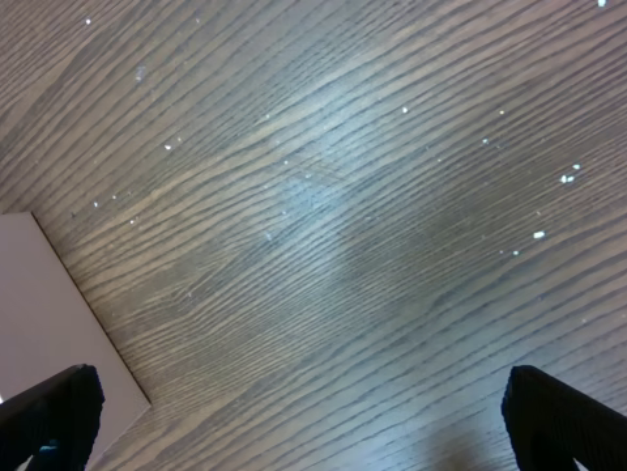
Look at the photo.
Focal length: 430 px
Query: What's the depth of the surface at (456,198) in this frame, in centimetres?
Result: About 28.0 centimetres
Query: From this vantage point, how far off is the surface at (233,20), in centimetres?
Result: About 28.6 centimetres
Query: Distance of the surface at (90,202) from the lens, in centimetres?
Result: About 32.2 centimetres
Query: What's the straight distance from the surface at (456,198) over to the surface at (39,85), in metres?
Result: About 0.319 metres
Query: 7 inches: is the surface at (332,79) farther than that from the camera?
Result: Yes
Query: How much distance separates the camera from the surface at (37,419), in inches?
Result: About 2.9 inches
